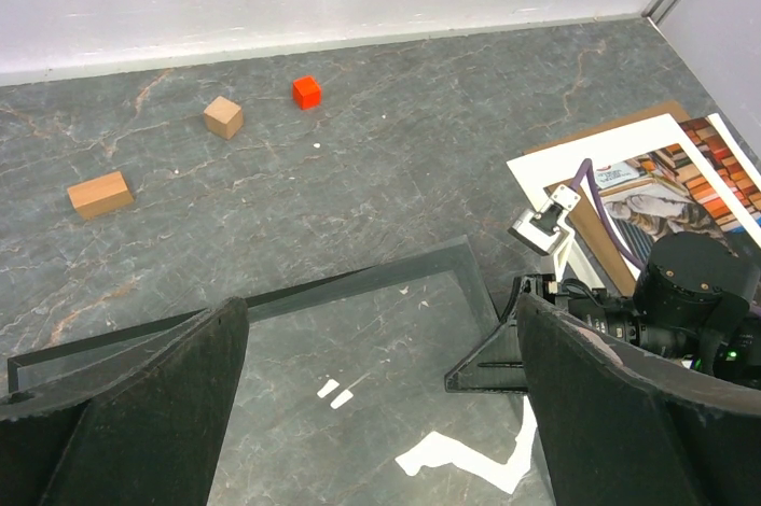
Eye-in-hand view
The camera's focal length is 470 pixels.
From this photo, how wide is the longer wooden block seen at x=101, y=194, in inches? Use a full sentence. In reality, the longer wooden block seen at x=101, y=194 is 1.3 inches wide.
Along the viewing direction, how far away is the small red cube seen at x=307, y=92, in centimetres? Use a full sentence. The depth of the small red cube seen at x=307, y=92 is 55.2 centimetres.
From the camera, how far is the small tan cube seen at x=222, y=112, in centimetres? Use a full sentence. Seen from the camera, the small tan cube seen at x=222, y=112 lies at a depth of 50.8 centimetres.
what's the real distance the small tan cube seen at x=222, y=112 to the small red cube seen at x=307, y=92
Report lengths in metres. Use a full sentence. The real-world distance between the small tan cube seen at x=222, y=112 and the small red cube seen at x=307, y=92 is approximately 0.103 metres.
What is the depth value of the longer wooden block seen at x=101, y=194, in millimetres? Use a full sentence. In this image, the depth of the longer wooden block seen at x=101, y=194 is roughly 448 millimetres.
